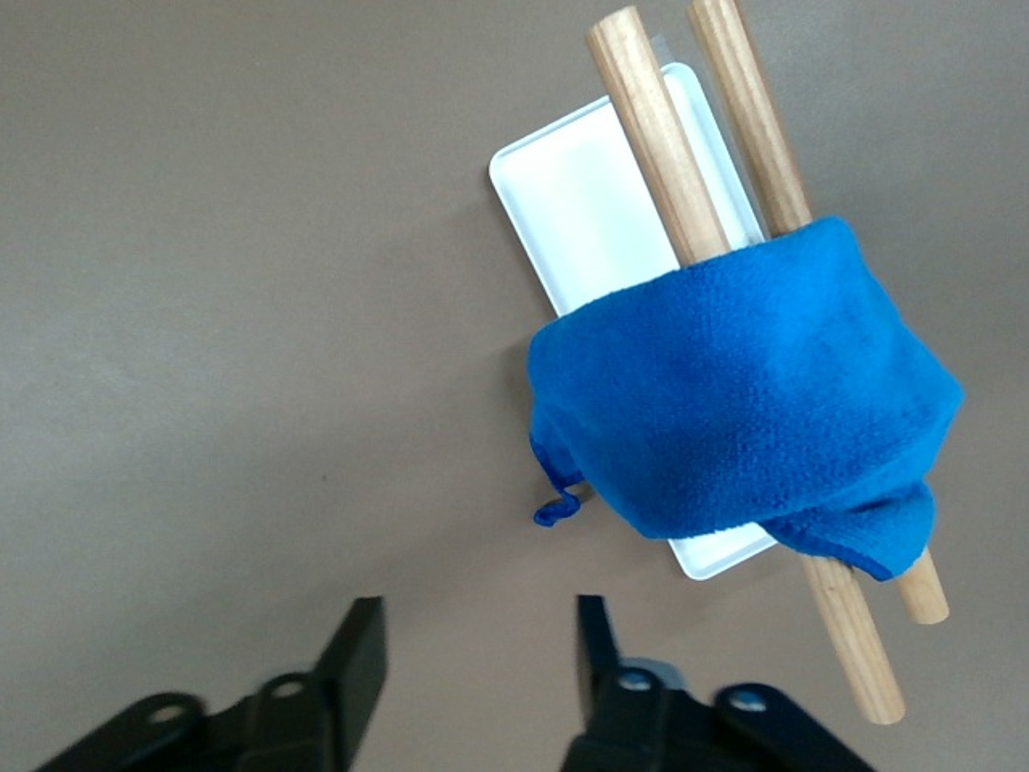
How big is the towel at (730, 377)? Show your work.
Actual size: about 14.9 cm
Edges: (531, 345), (953, 414)
Apparent size = sqrt((953 - 531)^2 + (414 - 345)^2) = 428 px
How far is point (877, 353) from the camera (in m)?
0.189
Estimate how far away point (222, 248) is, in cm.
29.0
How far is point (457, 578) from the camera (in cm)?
32.6
